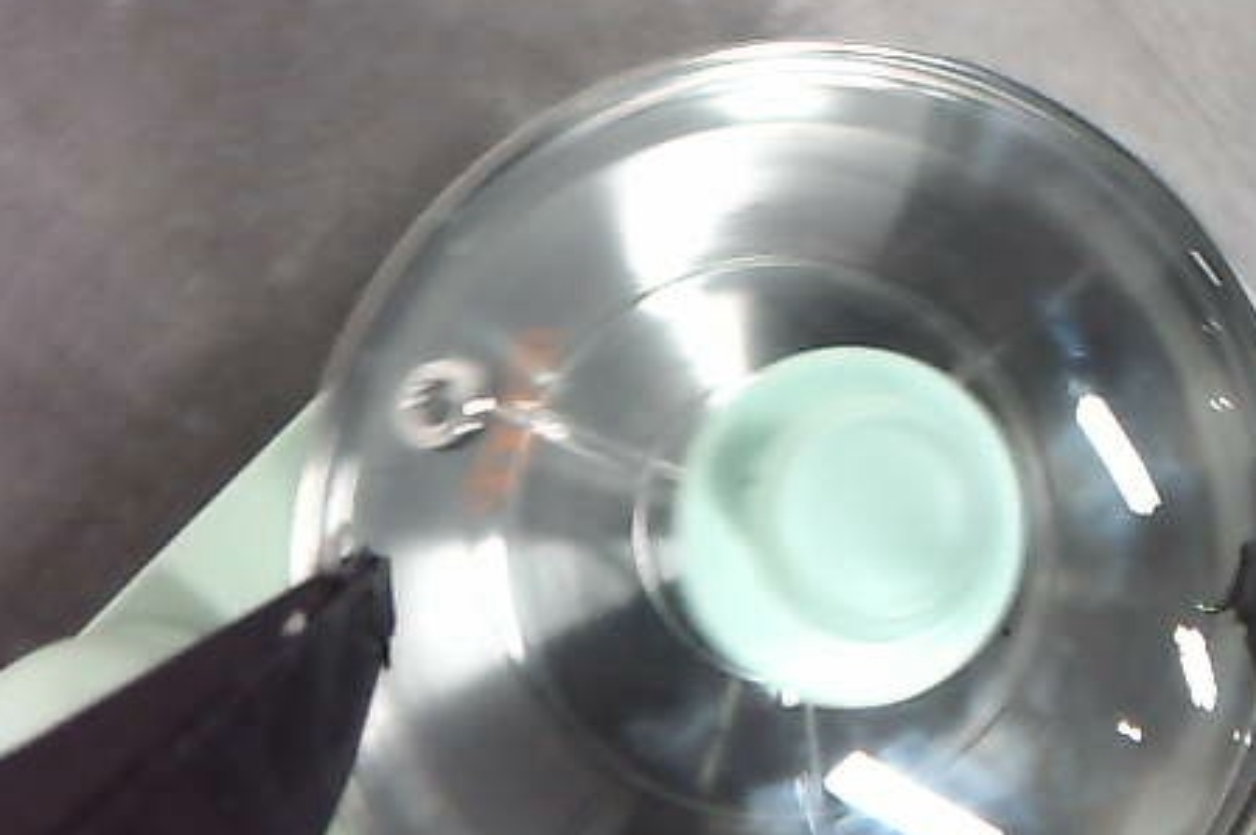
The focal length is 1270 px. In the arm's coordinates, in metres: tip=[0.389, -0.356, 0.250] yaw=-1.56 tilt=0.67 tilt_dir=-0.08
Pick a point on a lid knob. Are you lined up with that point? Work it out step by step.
Lid knob: pixel (848, 525)
Where the gripper would land if lowered vertically: (810, 603)
Offset right in the picture ≈ 0.004 m
Offset up in the picture ≈ 0.009 m
Picture right, in the arm's axes = (cos(yaw), sin(yaw)) = (cos(-1.56), sin(-1.56)) = (0.011, -1.000)
Picture up, in the arm's axes = (-sin(yaw), cos(yaw)) = (1.000, 0.011)
Move = offset right × picture right + offset up × picture up = 0.004 × (0.011, -1.000) + 0.009 × (1.000, 0.011) = (0.009, -0.004) m
New position = tip + move = (0.389, -0.356) + (0.009, -0.004) = (0.398, -0.360) m
Distance to move = √(0.009² + (-0.004)²) = 0.010 m
Lined up (within 0.02 m)? 0.010 < 0.02, so yes
